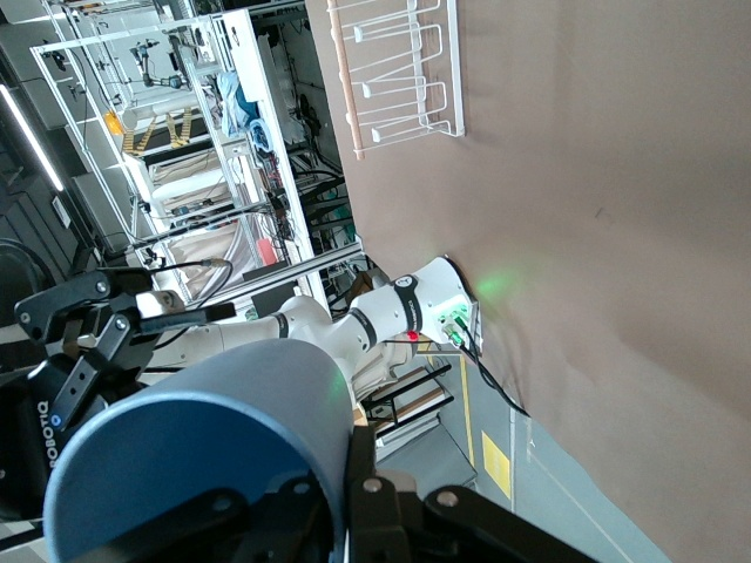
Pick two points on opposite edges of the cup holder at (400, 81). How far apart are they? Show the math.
Actual span ≈ 20.4 cm
Edge pixels: (339, 80), (461, 71)
Span in the image = √((461 − 339)² + (80 − 71)²) = 122 px
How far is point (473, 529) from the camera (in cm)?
9.7
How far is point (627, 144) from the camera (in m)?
0.513
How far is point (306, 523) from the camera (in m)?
0.099
